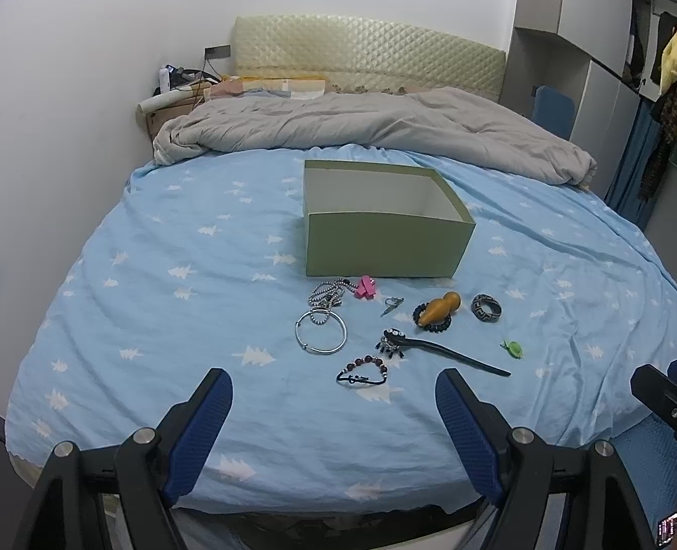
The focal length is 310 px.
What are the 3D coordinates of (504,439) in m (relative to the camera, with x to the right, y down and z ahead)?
(0.049, 0.047, 0.072)

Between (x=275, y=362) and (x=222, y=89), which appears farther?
(x=222, y=89)

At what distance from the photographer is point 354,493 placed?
0.263m

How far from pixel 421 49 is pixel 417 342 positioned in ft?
6.403

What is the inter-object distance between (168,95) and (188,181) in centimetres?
110.9

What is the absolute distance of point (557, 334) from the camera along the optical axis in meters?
0.405

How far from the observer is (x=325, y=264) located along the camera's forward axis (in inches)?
17.54

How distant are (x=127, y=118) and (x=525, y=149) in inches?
71.26

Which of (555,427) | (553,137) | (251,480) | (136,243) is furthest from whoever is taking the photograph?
(553,137)

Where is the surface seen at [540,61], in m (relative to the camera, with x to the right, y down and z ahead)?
(1.487, -1.588, 1.531)

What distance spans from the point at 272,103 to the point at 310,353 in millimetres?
1177

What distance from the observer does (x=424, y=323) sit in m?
0.388

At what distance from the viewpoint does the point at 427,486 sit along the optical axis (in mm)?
274

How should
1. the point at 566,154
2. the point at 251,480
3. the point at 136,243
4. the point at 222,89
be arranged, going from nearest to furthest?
the point at 251,480 < the point at 136,243 < the point at 566,154 < the point at 222,89

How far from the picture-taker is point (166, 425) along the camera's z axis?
7.6 centimetres

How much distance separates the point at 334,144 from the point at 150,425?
0.838 meters

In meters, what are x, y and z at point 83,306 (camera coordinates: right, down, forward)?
(-0.401, 0.044, 0.372)

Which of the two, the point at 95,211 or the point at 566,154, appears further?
the point at 95,211

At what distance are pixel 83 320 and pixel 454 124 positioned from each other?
1375 millimetres

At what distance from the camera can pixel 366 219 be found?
40.5 centimetres

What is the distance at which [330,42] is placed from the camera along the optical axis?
1.507 meters

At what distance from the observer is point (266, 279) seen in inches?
17.71
